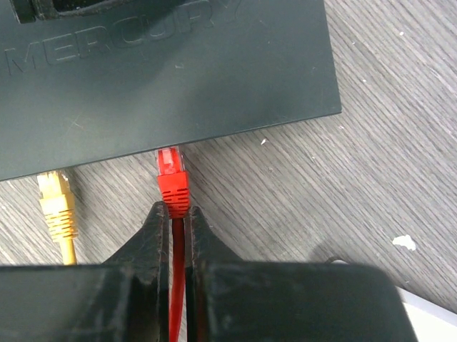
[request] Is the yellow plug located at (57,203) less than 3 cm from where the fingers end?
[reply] No
